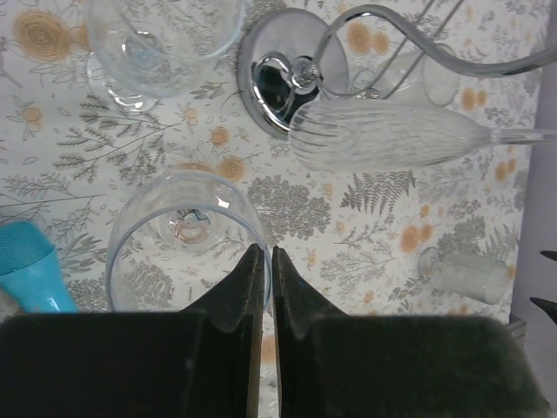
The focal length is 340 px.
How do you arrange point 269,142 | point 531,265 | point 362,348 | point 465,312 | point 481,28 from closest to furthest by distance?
point 362,348 → point 269,142 → point 481,28 → point 465,312 → point 531,265

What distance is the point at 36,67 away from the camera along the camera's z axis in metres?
0.284

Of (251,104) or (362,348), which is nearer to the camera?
(362,348)

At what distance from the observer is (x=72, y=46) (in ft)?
0.965

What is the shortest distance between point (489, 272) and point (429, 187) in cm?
15.9

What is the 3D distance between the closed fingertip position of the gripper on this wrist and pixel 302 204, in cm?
29.5

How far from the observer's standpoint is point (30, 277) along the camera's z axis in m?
0.267

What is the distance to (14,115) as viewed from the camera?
0.924ft

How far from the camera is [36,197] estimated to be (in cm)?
29.8

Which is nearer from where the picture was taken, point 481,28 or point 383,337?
point 383,337

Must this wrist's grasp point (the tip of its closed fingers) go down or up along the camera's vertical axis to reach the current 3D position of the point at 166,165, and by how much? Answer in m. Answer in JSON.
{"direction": "up", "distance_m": 0.065}

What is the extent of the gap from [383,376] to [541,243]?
930 mm

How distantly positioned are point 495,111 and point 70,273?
0.722 meters

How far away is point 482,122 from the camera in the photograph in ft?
2.004

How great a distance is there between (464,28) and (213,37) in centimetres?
44.0

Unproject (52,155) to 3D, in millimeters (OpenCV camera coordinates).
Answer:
(-194, -50, 299)

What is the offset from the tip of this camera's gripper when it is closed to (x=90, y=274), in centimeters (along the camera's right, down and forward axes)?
(-17.4, 4.3, 17.9)

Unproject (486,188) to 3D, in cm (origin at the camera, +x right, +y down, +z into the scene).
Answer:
(41.0, -4.5, 64.7)

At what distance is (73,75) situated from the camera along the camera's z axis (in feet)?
0.977

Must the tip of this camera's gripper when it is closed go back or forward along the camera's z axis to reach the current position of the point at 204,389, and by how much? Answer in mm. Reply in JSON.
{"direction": "back", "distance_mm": 115}

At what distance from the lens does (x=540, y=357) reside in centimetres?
78.8

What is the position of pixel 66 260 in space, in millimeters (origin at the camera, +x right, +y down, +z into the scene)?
(-192, 45, 316)

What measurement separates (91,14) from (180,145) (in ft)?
0.446

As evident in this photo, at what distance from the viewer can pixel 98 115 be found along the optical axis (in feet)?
1.024

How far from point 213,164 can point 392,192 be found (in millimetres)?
290

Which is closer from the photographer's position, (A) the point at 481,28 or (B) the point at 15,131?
(B) the point at 15,131

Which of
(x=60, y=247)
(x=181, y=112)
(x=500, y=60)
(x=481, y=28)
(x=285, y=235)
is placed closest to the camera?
(x=60, y=247)
